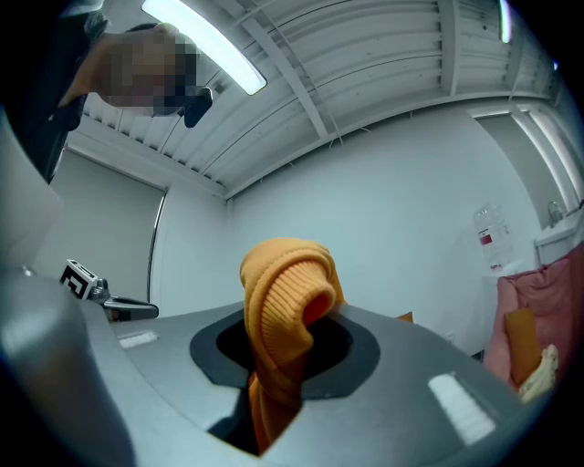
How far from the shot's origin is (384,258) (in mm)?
1021

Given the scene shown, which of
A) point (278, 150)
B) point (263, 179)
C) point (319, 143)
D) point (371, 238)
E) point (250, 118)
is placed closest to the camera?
point (371, 238)

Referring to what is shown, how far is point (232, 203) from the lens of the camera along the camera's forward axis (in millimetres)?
2329

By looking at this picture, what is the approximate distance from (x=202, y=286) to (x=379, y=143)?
2799 mm

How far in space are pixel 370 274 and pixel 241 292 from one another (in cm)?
161.9

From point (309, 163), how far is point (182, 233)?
1.92m

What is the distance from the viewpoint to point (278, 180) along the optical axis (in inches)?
74.15

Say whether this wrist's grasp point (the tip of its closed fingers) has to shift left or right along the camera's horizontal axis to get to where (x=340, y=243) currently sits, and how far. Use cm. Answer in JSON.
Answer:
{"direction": "right", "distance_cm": 46.0}

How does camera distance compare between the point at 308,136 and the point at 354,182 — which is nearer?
the point at 354,182

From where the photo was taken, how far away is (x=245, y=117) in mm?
1227

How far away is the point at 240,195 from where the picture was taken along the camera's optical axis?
2.29 metres

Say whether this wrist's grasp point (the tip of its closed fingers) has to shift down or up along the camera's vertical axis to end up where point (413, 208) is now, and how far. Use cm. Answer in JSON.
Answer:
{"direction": "up", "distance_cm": 25.7}

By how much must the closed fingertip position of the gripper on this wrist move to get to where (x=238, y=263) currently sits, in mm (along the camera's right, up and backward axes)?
(-780, -404, -1805)

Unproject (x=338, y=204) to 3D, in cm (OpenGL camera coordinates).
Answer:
(47.2, 27.6, -134.6)

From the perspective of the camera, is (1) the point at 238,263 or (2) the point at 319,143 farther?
(1) the point at 238,263

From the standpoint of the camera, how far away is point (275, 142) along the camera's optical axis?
161.9 centimetres

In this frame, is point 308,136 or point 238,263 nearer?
point 308,136

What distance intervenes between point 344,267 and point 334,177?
969mm

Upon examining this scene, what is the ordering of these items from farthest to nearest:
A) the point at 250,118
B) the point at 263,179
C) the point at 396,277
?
the point at 263,179 > the point at 250,118 > the point at 396,277

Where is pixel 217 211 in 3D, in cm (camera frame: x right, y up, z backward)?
(-125.4, 34.8, -213.3)

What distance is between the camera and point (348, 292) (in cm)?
111.0

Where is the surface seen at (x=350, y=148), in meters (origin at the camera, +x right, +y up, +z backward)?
(0.687, 0.988, -1.411)

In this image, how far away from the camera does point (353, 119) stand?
49.21 inches

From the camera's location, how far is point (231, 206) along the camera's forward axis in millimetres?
2298

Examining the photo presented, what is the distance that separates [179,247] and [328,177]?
203.0cm

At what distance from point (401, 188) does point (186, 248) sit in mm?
2537

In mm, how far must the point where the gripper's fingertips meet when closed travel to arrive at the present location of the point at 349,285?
1206
